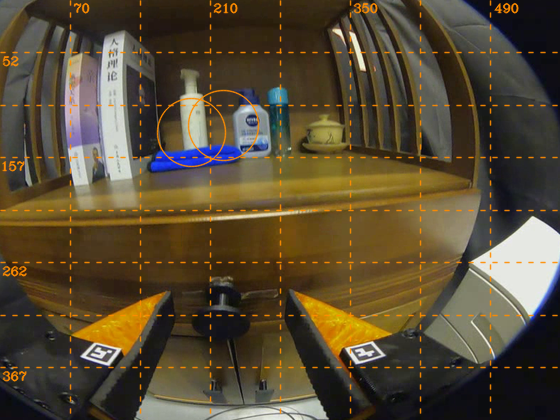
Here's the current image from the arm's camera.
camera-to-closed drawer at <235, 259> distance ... 15.7cm
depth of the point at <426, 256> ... 20.2cm
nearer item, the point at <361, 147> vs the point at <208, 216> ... the point at <208, 216>
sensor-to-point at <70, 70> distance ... 16.7cm
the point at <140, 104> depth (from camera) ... 28.4cm
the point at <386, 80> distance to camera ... 29.6cm
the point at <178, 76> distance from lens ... 39.7cm
